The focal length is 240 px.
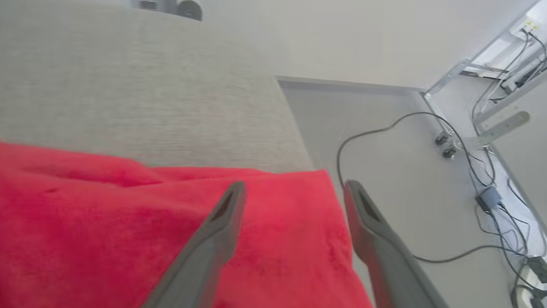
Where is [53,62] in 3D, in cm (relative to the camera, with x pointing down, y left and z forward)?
(-7.9, 19.1, 21.1)

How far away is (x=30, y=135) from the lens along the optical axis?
176 mm

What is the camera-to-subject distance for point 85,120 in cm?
19.6

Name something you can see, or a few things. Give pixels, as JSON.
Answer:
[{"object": "garment", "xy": [97, 225]}, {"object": "floor", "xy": [406, 175]}]

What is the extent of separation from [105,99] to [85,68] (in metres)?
0.039

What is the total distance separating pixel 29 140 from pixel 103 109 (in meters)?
0.053

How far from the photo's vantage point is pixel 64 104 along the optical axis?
196 mm

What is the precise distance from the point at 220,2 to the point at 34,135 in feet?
1.445

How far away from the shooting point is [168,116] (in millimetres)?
219

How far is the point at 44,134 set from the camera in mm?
180

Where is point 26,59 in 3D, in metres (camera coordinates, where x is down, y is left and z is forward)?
(-0.080, 0.210, 0.204)

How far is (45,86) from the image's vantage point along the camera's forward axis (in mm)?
198

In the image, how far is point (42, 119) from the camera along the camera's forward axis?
0.185 metres

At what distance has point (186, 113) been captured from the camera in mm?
223

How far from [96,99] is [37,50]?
0.075m
